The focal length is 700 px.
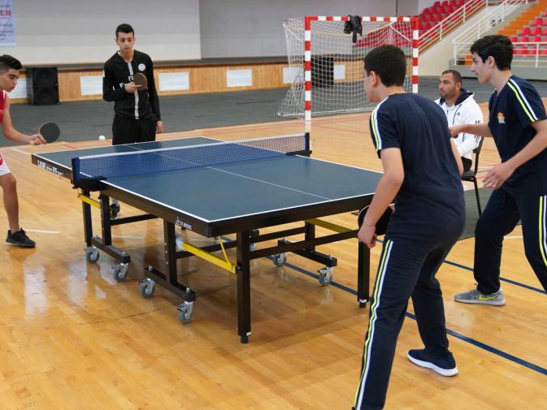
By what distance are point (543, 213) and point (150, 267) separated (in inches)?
100

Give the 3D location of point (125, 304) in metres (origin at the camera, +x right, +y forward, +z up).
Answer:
(-0.97, 4.58, -0.66)

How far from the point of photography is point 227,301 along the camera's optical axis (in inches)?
184

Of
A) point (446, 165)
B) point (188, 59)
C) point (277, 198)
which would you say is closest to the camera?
point (446, 165)

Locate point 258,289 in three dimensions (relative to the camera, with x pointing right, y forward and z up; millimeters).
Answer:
(-103, 4891, -593)

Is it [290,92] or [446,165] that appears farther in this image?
[290,92]

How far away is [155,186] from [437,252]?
2.06 meters

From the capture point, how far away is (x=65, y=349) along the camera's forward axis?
389 cm

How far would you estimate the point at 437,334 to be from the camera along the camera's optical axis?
3522 millimetres

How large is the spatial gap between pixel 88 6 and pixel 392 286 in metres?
18.6

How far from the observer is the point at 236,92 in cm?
1966

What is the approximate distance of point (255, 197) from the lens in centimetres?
409

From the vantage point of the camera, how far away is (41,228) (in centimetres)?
640

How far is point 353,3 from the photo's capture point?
2616 centimetres

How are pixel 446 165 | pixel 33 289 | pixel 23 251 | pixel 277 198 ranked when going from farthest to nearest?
pixel 23 251 → pixel 33 289 → pixel 277 198 → pixel 446 165

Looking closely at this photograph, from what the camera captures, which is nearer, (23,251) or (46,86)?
(23,251)

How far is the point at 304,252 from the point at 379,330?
7.66ft

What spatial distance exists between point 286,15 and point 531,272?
20.6 metres

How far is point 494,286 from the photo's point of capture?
4438 mm

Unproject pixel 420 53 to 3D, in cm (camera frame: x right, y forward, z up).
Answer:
(530, 2508, 544)

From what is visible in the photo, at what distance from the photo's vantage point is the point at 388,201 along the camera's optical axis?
278 cm

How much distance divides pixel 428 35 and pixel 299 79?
8152 millimetres
